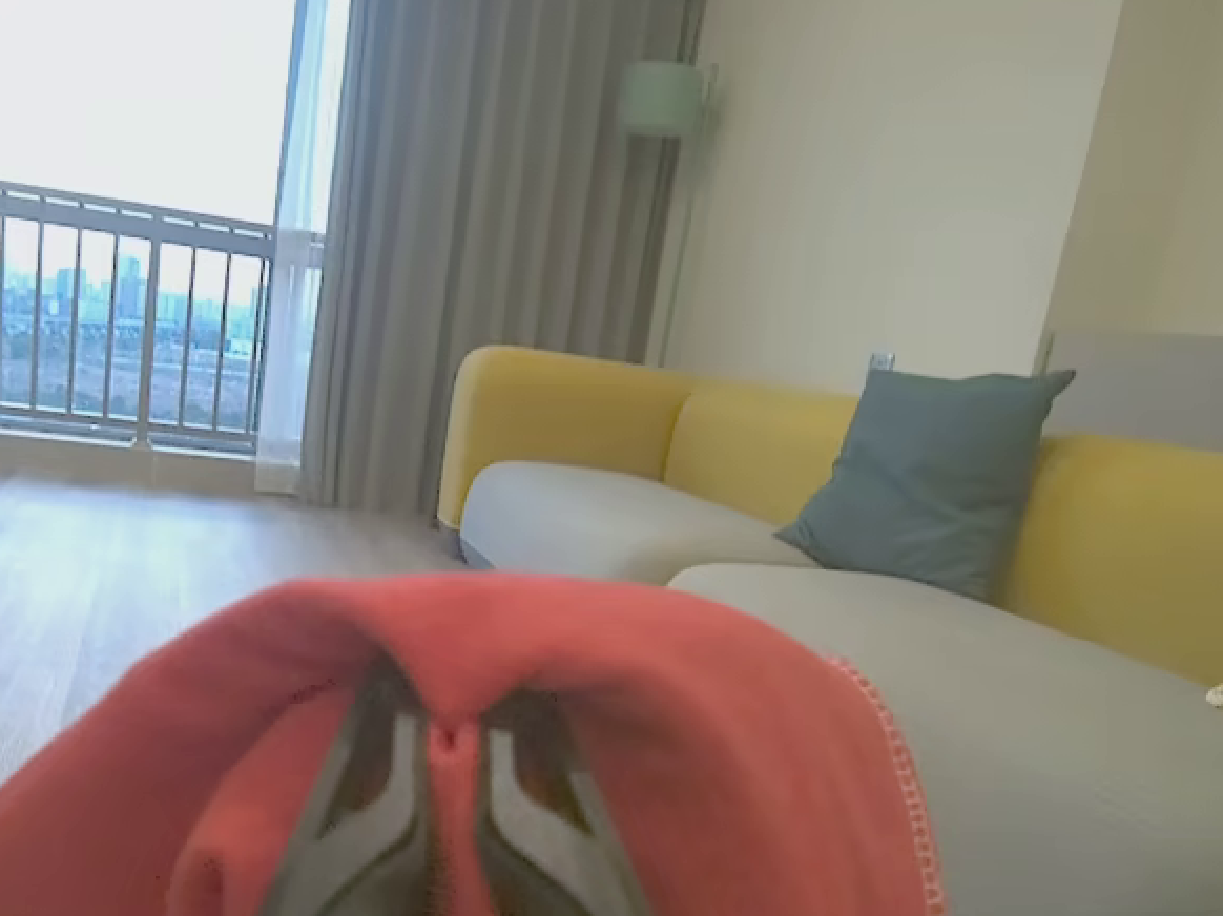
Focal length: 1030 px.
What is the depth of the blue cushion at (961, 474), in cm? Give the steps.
Physical size ≈ 36.2 cm
Opposite edges: (849, 435), (1026, 497)
Size in pixels = √((1026 − 849)² + (497 − 435)²) = 188 px
Depth = focal length × physical size ÷ size in pixels = 1030 × 36.2 ÷ 188 = 198.3 cm
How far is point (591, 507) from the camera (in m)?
2.22
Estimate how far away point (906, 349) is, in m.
2.58
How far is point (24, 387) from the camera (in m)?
3.37
